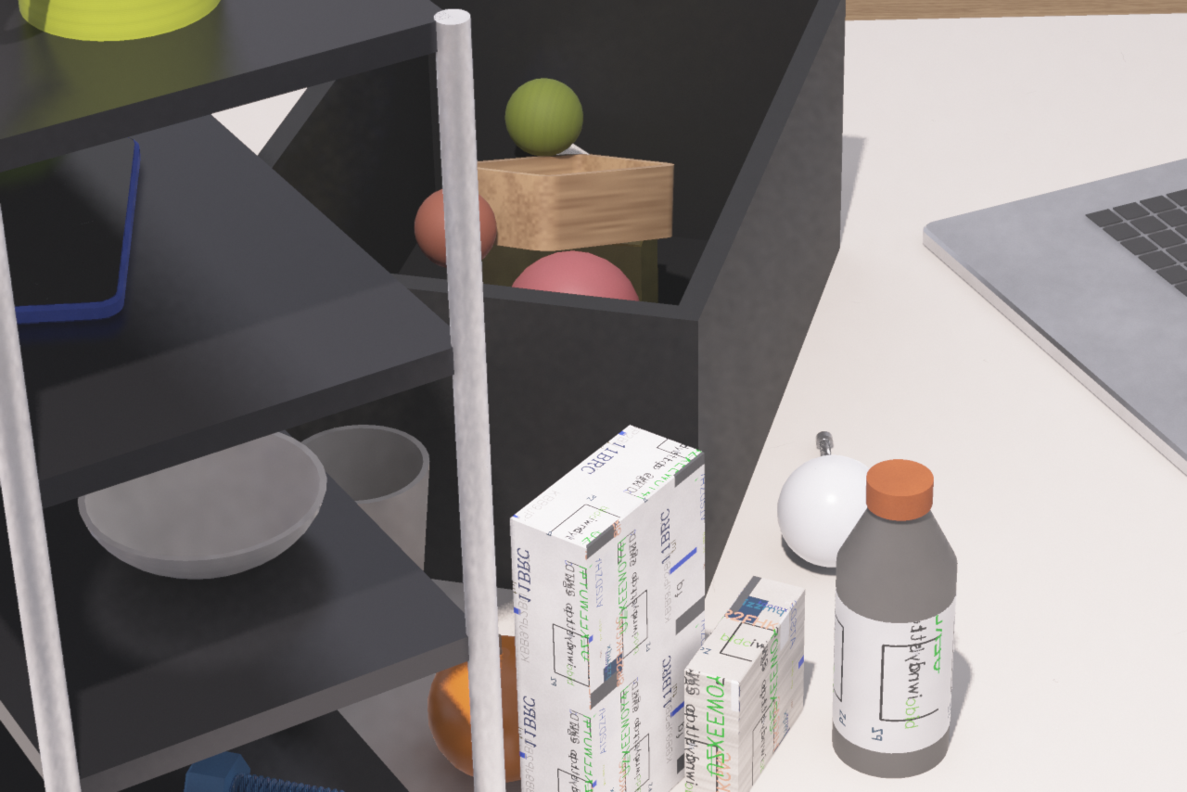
Q: Which is more close to camera, the box at pixel (609, 617) or the tray at pixel (577, 200)? Reply in plain English.
A: The box is closer to the camera.
Q: How far from the camera would you say the bottle at pixel (894, 629) is? Reply in plain English.
A: 1.40 m.
Q: Compute the norm of the vector from the bottle at pixel (894, 629) to the bolt at pixel (824, 442). Reply in plain English.
A: I'd say 0.29 m.
Q: Depth of the spot at pixel (1091, 719) from the viewer? Reply in plain English.
A: 1.48 m or so.
